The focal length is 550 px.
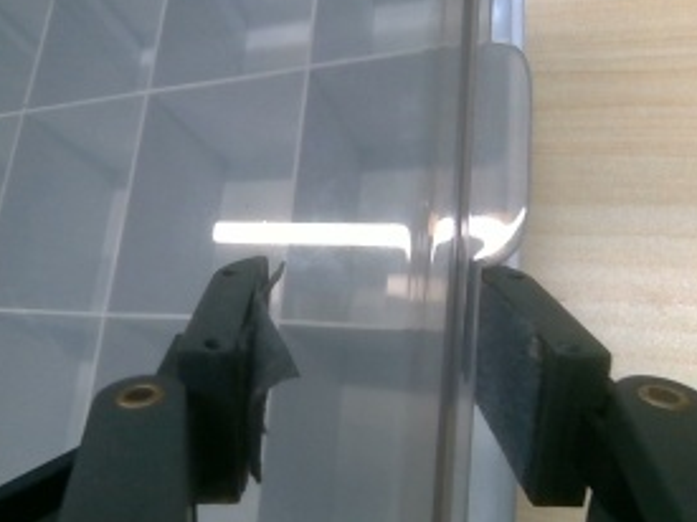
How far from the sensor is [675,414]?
0.221ft

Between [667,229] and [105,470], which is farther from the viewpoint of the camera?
[667,229]

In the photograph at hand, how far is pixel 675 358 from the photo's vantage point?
158mm

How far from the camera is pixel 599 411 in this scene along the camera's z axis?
0.07m

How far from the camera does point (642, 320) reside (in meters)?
0.16

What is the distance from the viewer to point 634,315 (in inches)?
6.46

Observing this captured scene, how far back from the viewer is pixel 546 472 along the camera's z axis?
0.08 meters

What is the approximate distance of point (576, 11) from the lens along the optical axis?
0.625ft

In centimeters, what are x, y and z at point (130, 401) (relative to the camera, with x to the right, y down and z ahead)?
(-2.8, 1.8, 6.8)

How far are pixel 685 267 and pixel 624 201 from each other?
0.03 metres

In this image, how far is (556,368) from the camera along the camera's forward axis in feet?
0.24

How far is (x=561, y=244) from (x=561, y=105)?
4.7cm

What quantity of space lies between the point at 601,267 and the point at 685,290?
0.02 m

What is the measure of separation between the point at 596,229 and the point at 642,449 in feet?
0.40

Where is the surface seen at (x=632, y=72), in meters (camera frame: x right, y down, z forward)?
(0.090, -0.060, 0.179)

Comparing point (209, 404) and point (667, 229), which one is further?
point (667, 229)

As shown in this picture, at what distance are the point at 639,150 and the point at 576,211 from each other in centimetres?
2.6

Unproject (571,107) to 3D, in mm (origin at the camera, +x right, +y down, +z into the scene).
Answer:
(72, -50, 183)

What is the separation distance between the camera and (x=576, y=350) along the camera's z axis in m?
0.07

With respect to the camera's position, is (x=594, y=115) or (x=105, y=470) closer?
(x=105, y=470)
